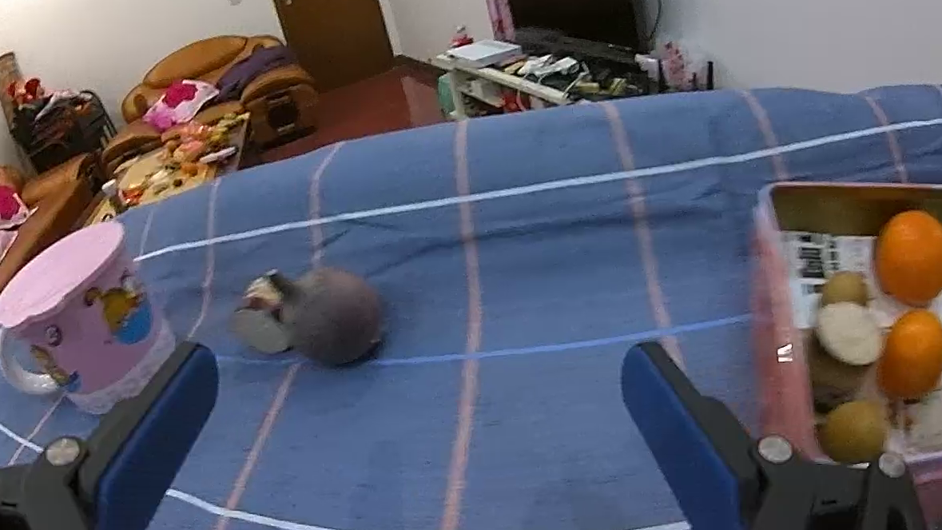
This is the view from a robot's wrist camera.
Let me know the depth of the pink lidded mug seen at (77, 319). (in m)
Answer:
about 0.205 m
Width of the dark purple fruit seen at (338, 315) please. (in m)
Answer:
about 0.047 m
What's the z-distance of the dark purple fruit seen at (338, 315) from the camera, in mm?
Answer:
about 215 mm
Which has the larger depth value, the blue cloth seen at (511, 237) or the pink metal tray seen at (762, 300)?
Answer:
the blue cloth
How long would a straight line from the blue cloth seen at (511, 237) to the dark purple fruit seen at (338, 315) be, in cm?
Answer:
about 9.7 cm
